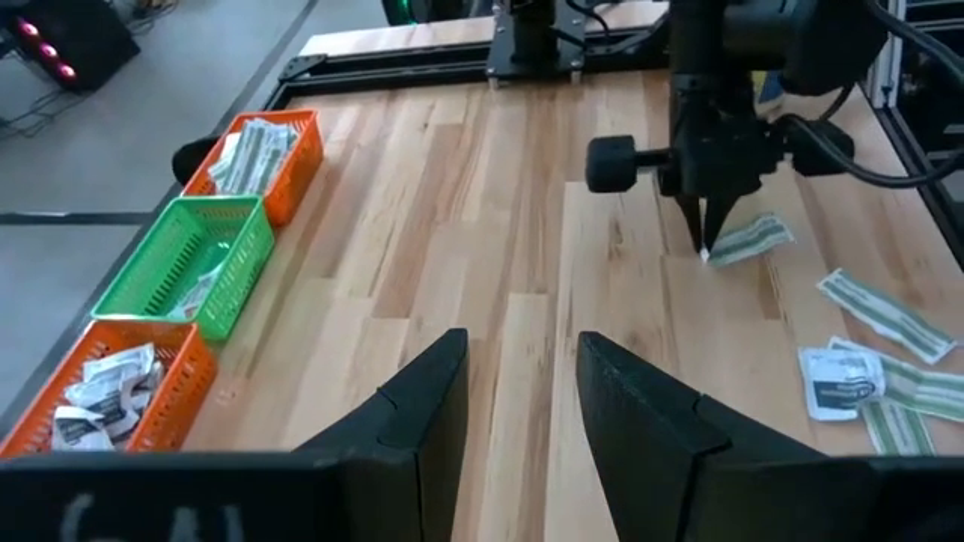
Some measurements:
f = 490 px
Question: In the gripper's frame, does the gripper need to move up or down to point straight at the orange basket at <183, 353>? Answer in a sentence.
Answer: In the gripper frame, the vertical direction toward the orange basket at <183, 353> is down.

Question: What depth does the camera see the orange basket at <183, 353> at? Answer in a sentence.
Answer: The orange basket at <183, 353> sits about 39.2 cm away.

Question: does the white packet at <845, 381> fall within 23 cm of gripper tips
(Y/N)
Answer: N

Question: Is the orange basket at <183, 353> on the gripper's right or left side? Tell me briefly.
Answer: Should be left.

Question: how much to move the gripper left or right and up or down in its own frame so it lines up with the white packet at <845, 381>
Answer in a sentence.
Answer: Aligning the claw with the white packet at <845, 381> in the gripper's frame takes 24.3 cm to the right and 13.1 cm down.

